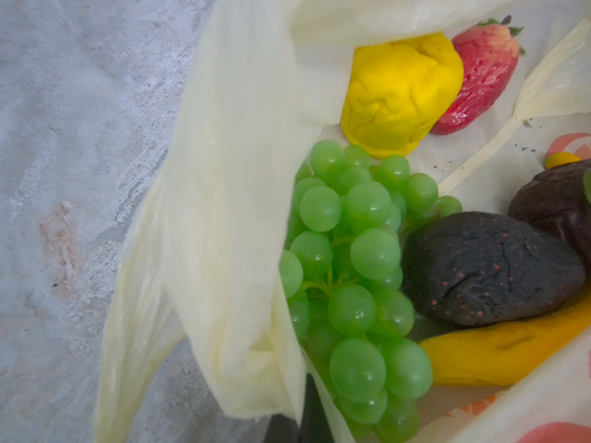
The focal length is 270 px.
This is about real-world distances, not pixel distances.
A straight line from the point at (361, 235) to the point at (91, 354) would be 151 mm long.
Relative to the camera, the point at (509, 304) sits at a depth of 112 mm.
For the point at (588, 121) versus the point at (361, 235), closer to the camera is the point at (361, 235).
